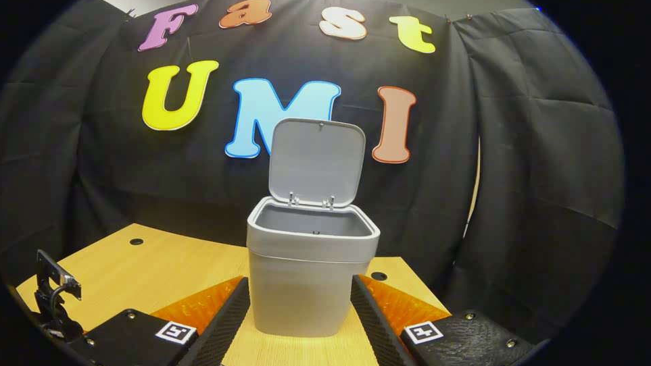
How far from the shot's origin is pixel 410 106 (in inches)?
27.16

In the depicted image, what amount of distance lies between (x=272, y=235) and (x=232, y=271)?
0.38 m

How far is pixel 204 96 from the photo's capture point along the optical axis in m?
0.58

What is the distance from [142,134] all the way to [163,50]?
1.372 ft

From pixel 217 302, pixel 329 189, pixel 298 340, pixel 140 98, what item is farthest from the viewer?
pixel 140 98

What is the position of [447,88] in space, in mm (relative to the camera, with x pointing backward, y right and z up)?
(-684, 504, 427)

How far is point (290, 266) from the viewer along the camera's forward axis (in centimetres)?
26.2

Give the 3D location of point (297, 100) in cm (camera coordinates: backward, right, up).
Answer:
(-61.9, -8.0, 29.0)

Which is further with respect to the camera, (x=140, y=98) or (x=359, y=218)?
(x=140, y=98)

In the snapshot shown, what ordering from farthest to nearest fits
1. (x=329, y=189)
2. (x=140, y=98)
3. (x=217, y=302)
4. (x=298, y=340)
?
(x=140, y=98) → (x=329, y=189) → (x=298, y=340) → (x=217, y=302)

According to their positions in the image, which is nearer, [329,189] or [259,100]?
[329,189]

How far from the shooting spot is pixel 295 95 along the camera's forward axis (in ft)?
2.05

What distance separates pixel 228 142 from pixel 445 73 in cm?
89.1

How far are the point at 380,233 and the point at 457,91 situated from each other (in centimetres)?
72.8

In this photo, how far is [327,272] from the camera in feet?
0.88

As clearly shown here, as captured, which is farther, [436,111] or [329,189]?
[436,111]

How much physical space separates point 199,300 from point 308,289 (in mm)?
216

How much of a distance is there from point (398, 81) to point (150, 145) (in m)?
0.94

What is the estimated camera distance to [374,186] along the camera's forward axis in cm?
74.6

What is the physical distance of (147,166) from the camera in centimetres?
58.7

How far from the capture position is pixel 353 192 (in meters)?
0.47

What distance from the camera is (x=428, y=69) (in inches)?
26.58

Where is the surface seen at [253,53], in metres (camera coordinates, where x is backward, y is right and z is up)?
(-0.587, -0.233, 0.515)
